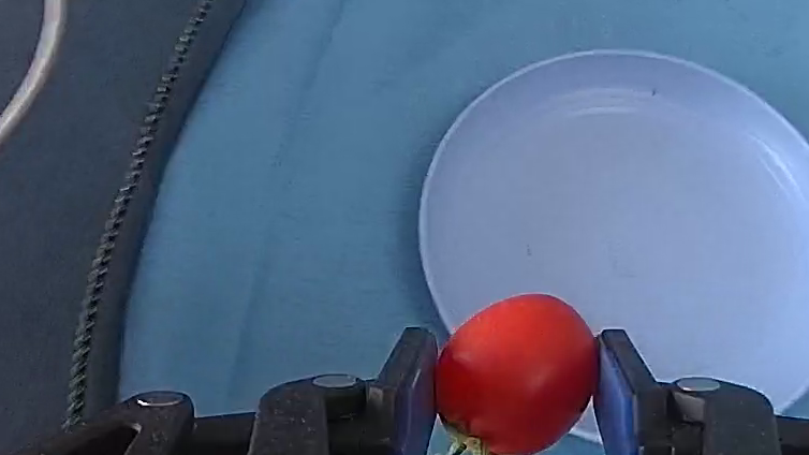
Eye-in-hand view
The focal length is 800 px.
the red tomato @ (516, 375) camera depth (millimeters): 126
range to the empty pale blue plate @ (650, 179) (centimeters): 36.4
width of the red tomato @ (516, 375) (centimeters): 2.9
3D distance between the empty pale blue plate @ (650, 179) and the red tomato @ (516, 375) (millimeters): 246
